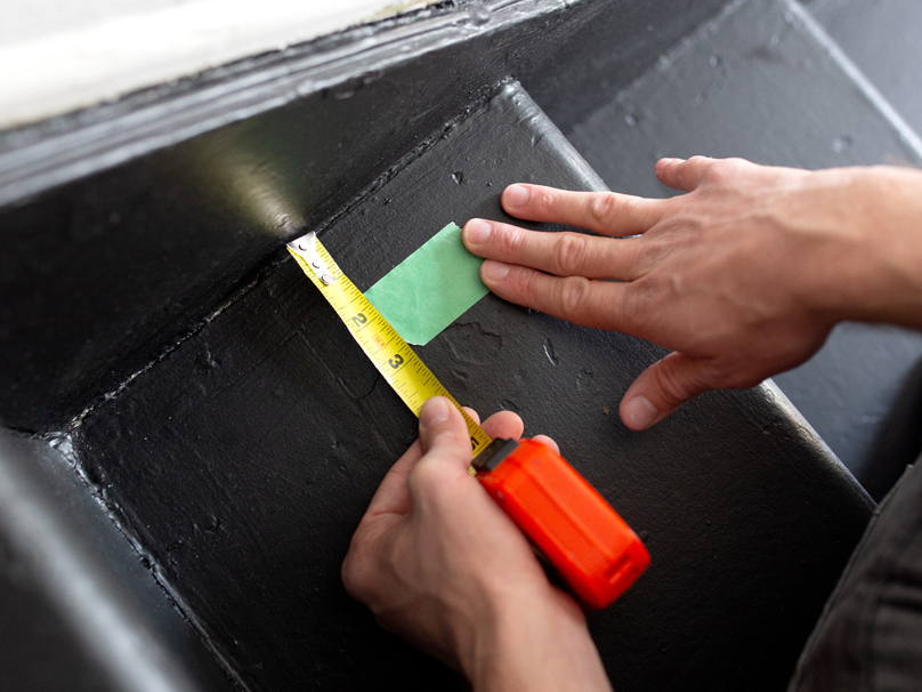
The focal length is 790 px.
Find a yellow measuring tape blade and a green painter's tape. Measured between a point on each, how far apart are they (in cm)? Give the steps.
Yellow measuring tape blade: pixel (377, 335), depth ≈ 36.9 cm
Green painter's tape: pixel (429, 288), depth ≈ 37.9 cm
Gap in the image plane ≈ 3.3 cm
Depth gap = 37.9 − 36.9 = 1.0 cm
Total distance = √(gap in the image plane² + depth gap²) = √(3.3² + 1.0²) = 3.4 cm
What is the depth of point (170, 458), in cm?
35.5
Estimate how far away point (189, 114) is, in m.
0.266
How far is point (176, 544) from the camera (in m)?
0.350
